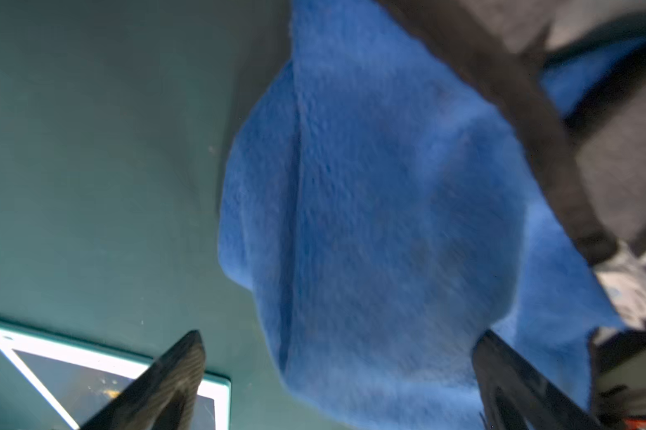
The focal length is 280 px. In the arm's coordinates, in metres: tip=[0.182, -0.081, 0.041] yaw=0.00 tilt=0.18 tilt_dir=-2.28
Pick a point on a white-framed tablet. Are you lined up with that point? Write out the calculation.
White-framed tablet: at (63, 365)
Going straight down, the gripper lands at: (343, 260)
Error right in the image ~ -0.236 m
Error up in the image ~ -0.152 m
Image right, in the arm's axes = (cos(yaw), sin(yaw)) = (cos(0.00), sin(0.00)) = (1.000, 0.000)
Image up, in the arm's axes = (-sin(yaw), cos(yaw)) = (0.000, 1.000)
Move = error right * image right + error up * image up = -0.236 * (1.000, 0.000) + (-0.152) * (0.000, 1.000) = (-0.236, -0.152) m
New position = tip + move = (0.182, -0.081) + (-0.236, -0.152) = (-0.054, -0.233) m
Distance to move = sqrt((-0.236)**2 + (-0.152)**2) = 0.281 m
Lined up (within 0.02 m)? 0.281 >= 0.02, so no
